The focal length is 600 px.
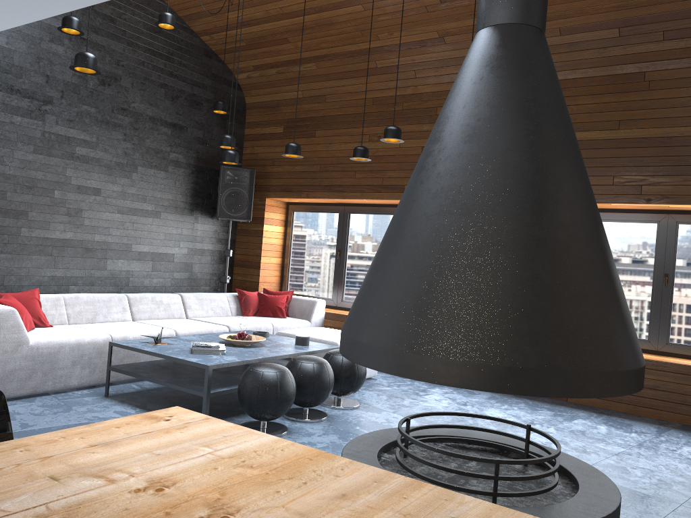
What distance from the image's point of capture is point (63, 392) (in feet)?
15.4

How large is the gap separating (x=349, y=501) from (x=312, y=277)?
7.02 metres

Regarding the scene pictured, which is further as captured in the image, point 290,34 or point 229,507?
point 290,34

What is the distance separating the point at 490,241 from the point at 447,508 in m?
1.01

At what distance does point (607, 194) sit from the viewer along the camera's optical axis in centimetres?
575

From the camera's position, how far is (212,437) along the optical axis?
1.62 metres

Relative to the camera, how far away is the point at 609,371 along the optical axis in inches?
77.1

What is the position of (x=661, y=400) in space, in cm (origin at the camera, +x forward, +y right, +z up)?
(542, 286, -130)

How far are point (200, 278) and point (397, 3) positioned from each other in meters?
4.20

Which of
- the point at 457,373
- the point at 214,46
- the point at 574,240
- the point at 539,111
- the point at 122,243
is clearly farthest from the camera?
the point at 214,46

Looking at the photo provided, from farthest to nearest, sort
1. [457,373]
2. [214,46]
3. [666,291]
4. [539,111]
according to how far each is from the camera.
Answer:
[214,46]
[666,291]
[539,111]
[457,373]

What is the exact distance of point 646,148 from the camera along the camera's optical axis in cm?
558

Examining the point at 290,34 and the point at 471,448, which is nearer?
the point at 471,448

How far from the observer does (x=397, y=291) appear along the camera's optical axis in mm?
2149

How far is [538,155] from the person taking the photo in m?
2.15

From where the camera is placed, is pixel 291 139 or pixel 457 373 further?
pixel 291 139

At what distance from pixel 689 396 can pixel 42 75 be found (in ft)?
22.5

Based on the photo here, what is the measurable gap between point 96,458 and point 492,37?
6.60 ft

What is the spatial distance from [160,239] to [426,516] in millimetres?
6672

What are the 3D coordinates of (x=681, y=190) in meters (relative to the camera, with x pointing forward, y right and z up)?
(5.41, 3.03, 0.61)

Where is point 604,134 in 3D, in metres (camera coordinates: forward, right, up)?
(5.79, 2.50, 1.19)

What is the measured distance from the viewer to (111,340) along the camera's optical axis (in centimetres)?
499

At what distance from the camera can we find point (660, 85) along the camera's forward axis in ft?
18.2
